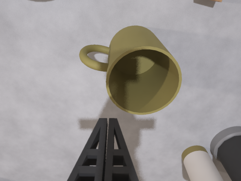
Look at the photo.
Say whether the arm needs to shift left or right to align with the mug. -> The answer is right.
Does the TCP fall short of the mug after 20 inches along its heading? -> no
